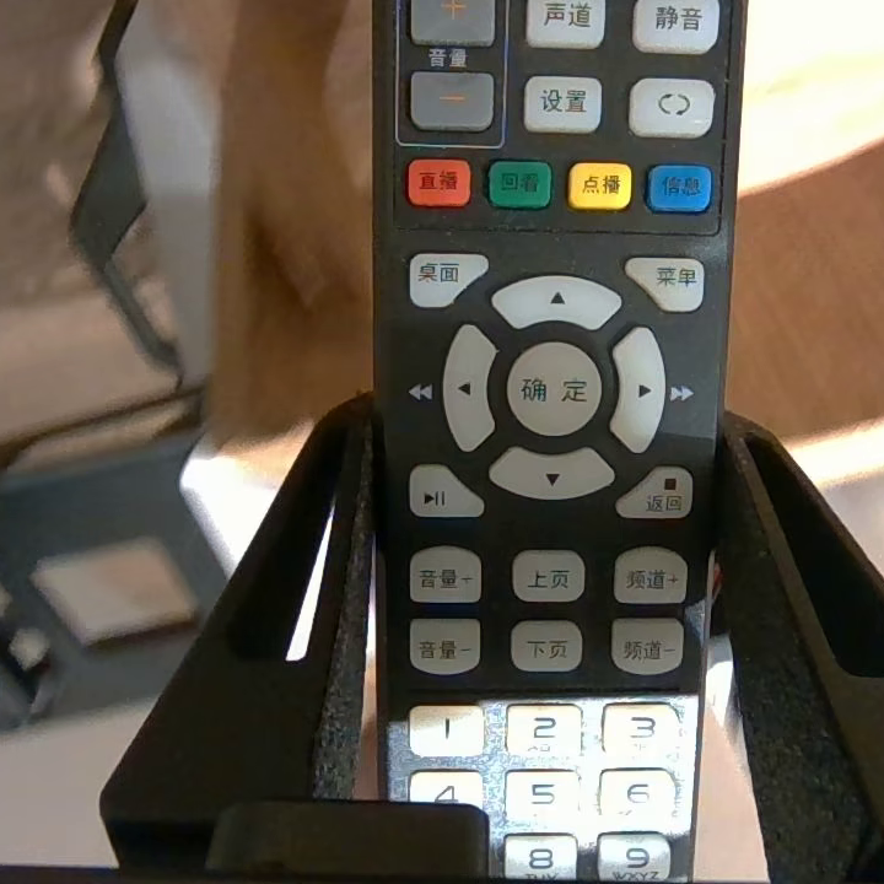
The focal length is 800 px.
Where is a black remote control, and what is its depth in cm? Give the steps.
Location: (553, 393)
Endpoints: (378, 440), (716, 440)
Span in pixels = 716 - 378 = 338 px
Physical span: about 4.3 cm
Distance = focal length * physical span / span in pixels = 800 * 4.3 / 338 = 10.2 cm
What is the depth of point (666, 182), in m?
0.10
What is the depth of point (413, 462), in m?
0.10
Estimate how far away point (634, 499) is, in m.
0.10
